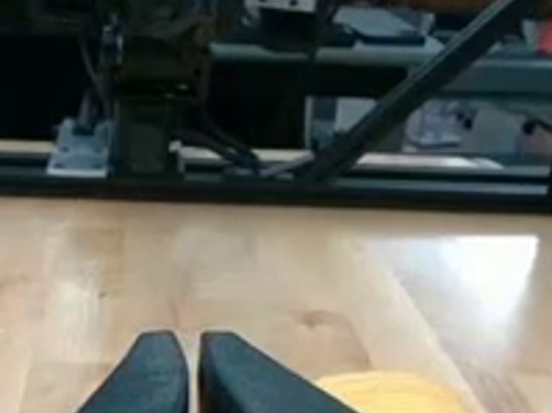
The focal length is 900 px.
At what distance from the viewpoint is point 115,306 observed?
573mm

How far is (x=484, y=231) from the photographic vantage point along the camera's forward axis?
781mm

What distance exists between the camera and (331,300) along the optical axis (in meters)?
0.618

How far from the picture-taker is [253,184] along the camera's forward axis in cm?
79.0

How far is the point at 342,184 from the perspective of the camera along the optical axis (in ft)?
2.648

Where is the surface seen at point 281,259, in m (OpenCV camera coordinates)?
(0.001, 0.040, 0.682)

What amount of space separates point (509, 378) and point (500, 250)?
21.3cm

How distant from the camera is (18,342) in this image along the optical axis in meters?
0.512

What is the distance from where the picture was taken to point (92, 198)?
0.773m

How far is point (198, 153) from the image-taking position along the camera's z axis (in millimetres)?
854

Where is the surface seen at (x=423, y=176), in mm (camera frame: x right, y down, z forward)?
(127, -27, 847)

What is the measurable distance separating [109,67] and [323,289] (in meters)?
0.249

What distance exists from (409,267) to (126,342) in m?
0.246

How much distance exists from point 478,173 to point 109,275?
0.390 metres

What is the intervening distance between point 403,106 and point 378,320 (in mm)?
251

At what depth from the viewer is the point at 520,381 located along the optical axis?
0.538 meters

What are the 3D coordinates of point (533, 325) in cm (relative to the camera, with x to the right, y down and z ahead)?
(16.1, 7.7, 61.2)
